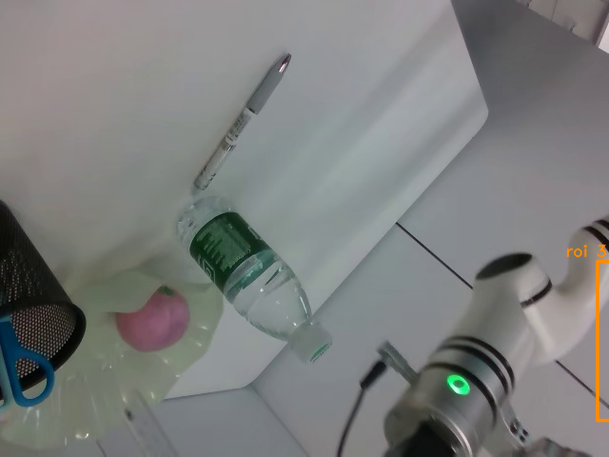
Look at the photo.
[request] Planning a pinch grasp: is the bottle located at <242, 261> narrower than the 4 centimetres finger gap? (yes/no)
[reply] no
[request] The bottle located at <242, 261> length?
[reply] 18.0 centimetres.
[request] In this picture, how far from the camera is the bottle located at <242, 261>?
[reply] About 49.7 centimetres from the camera.
